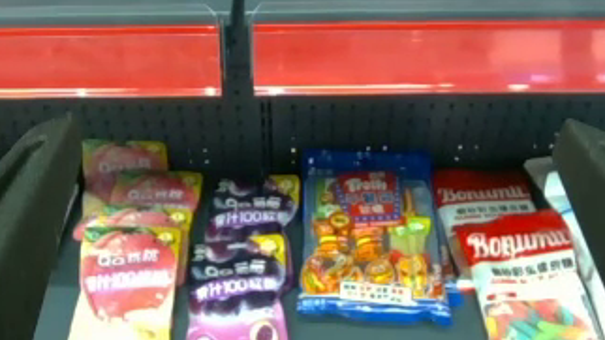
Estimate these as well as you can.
From the surface at (12, 62) to the surface at (130, 269) it is 372 millimetres.
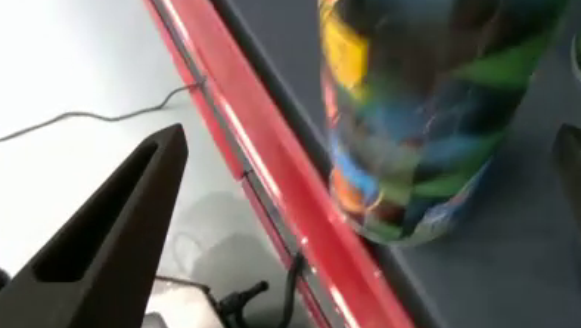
From the surface at (61, 179) to the surface at (543, 251) it is 1352 millimetres.
